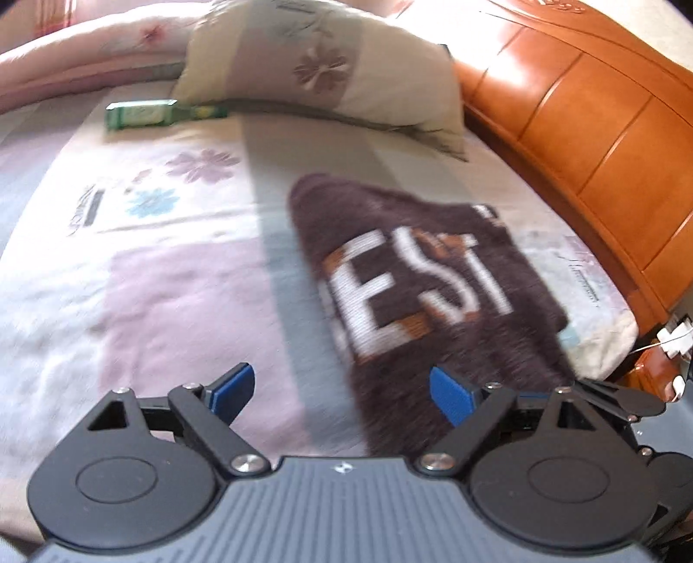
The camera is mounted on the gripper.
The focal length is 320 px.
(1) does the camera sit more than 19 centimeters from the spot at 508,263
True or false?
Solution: true
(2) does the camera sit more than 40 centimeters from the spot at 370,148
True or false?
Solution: true
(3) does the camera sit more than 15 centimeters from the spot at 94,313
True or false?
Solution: true
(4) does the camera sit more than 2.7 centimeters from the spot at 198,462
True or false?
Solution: true
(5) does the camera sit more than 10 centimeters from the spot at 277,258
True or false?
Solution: true
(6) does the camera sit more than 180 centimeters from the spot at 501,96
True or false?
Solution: false
